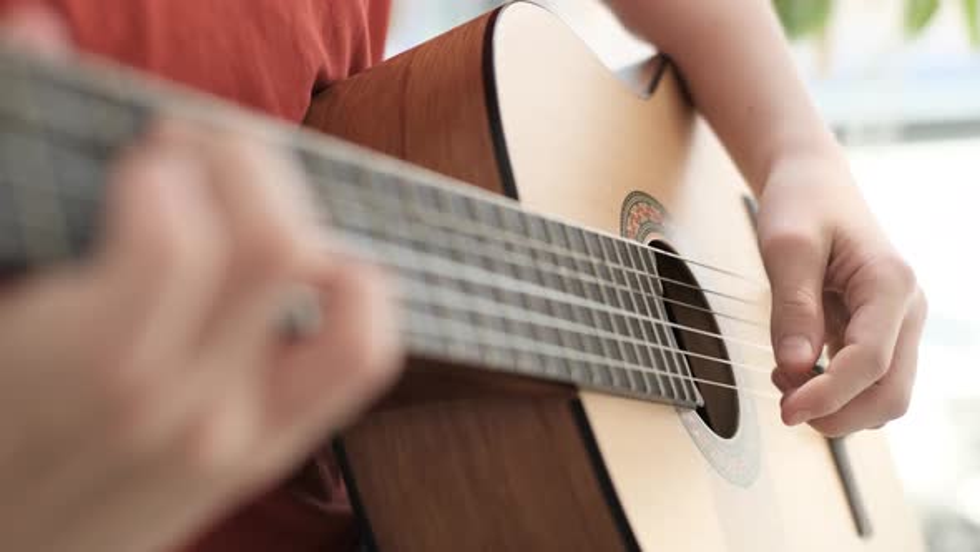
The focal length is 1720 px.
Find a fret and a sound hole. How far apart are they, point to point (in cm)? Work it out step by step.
Fret: at (608, 300), depth ~ 58.6 cm
Sound hole: at (700, 343), depth ~ 68.6 cm
Offset across the image ~ 4.7 cm
Depth offset = 68.6 - 58.6 = 10.0 cm
Straight-line distance = sqrt(offset across the image**2 + depth offset**2) = sqrt(4.7**2 + 10.0**2) = 11.0 cm
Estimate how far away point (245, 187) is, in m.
0.401
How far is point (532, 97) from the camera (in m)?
0.642
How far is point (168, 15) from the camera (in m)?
0.582
